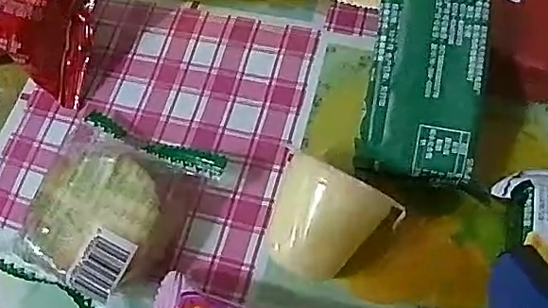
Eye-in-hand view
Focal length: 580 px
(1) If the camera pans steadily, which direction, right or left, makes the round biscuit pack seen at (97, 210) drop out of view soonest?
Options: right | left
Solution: right
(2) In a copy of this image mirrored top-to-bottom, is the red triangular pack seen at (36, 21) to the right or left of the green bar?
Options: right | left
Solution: left
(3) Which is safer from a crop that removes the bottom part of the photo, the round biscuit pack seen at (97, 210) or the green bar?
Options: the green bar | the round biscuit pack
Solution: the green bar
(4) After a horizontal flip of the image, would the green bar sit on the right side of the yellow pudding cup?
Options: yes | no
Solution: no
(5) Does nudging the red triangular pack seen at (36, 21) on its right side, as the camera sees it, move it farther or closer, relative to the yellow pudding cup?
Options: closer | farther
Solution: farther
